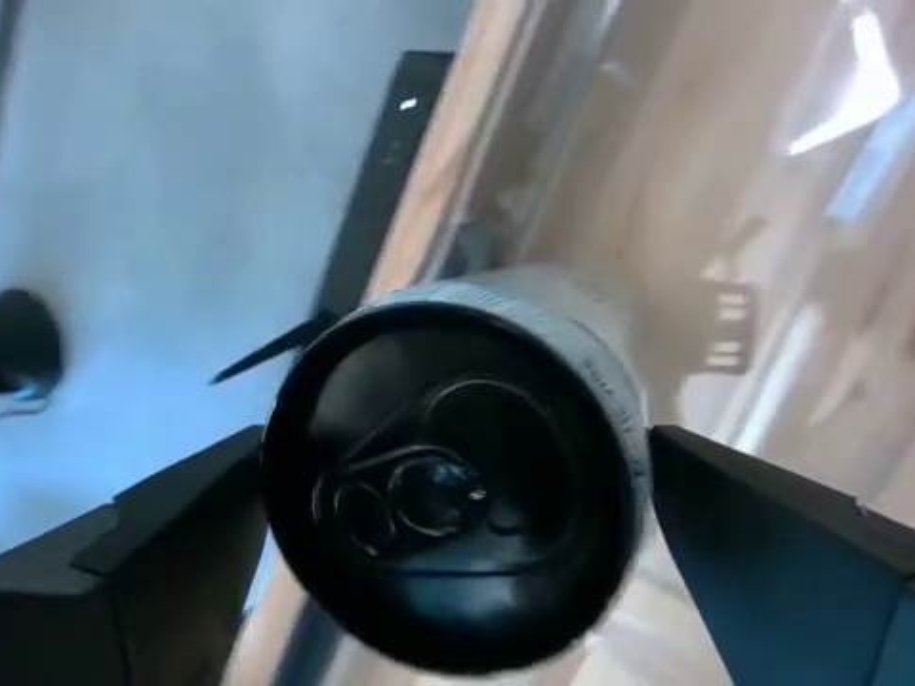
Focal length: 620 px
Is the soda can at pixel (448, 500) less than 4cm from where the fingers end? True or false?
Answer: true
